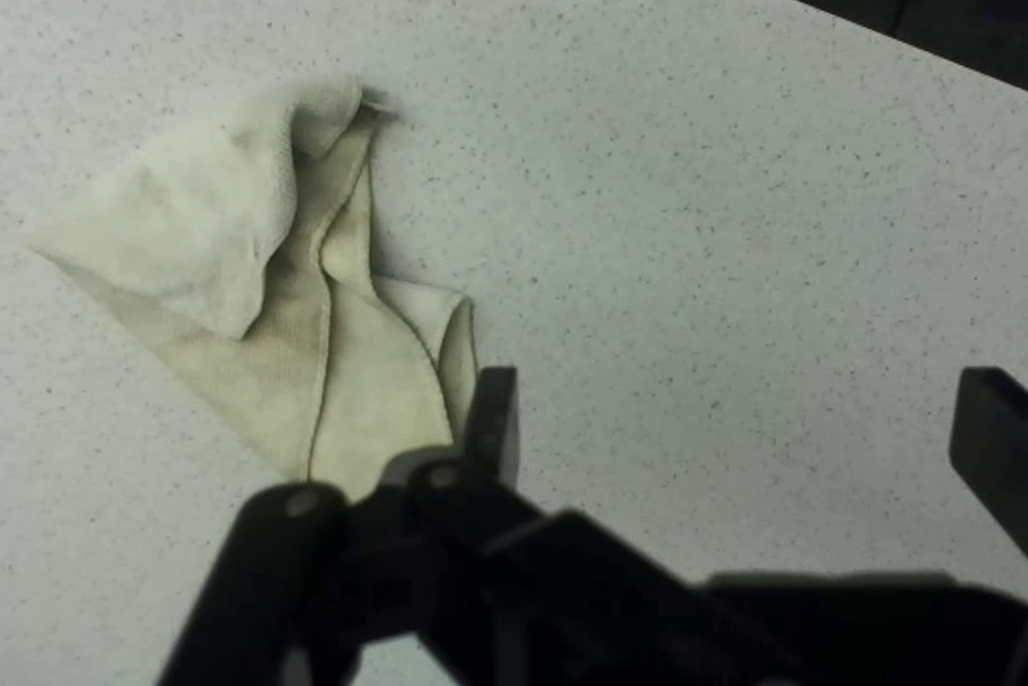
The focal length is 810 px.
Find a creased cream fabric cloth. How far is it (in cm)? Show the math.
Location: (211, 240)
Opposite edges: (173, 129), (382, 465)
Size in the image = sqrt((382 - 173)**2 + (465 - 129)**2) = 396 px
True size ~ 16.6 cm
Distance = focal length * true size / size in the image = 810 * 16.6 / 396 = 34.0 cm
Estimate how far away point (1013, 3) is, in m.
1.154
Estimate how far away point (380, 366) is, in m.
0.354
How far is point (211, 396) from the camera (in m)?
0.355
